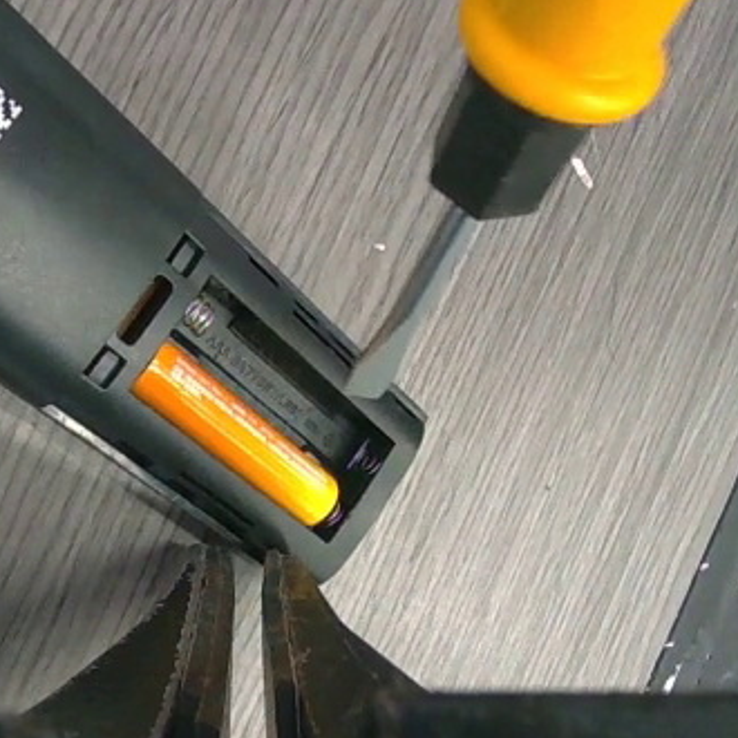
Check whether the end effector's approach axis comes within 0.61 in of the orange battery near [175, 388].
no
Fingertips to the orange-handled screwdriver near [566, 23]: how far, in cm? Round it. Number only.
10
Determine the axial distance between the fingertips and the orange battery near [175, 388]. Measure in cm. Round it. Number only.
1
